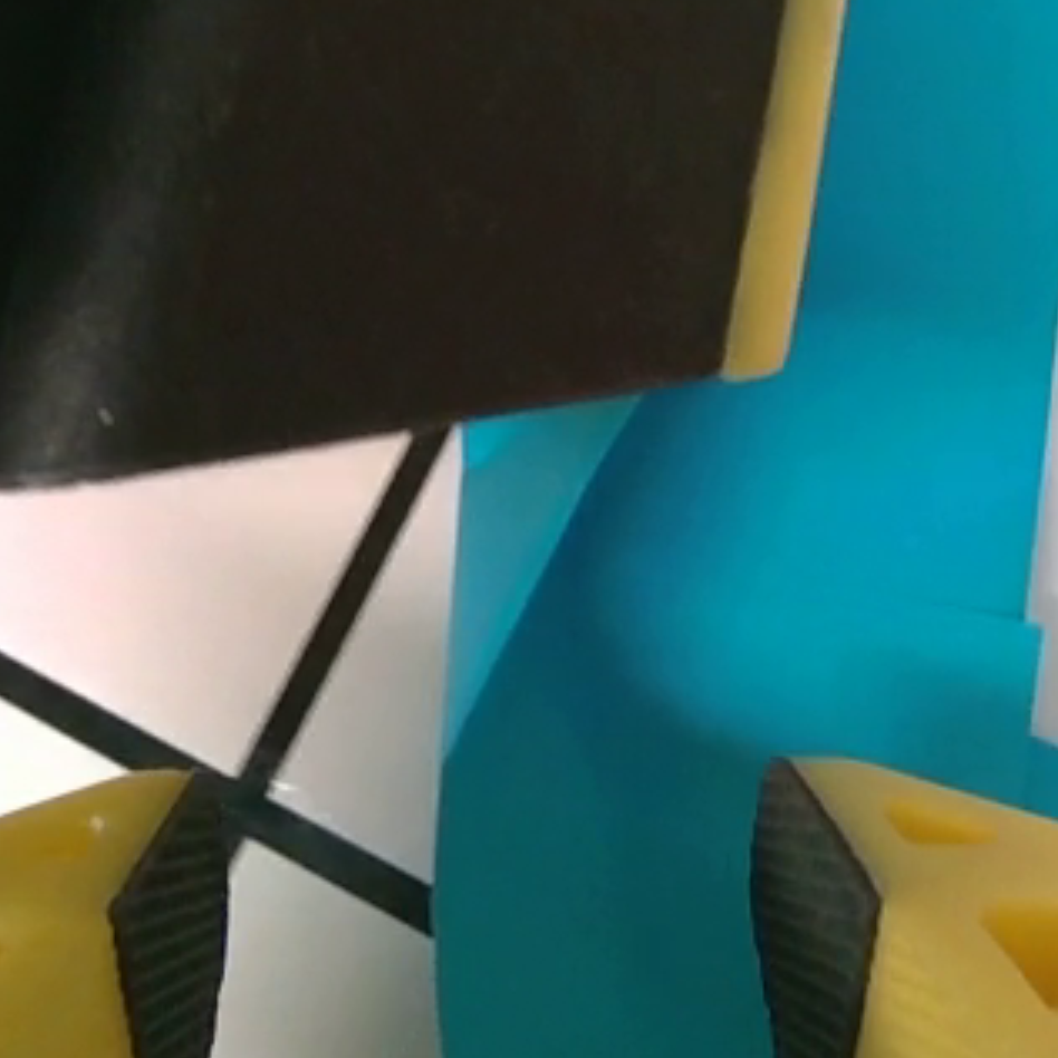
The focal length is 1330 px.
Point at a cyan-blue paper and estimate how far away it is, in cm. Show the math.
Location: (718, 577)
Edge pixels: (466, 459), (1039, 478)
Size in the image = √((1039 - 466)² + (478 - 459)²) = 573 px
Physical size ≈ 5.4 cm
Depth = focal length × physical size / size in the image = 1330 × 5.4 / 573 = 12.5 cm
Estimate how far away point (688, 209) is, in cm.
6.7
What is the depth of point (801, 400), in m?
0.131
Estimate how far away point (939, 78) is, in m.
0.143
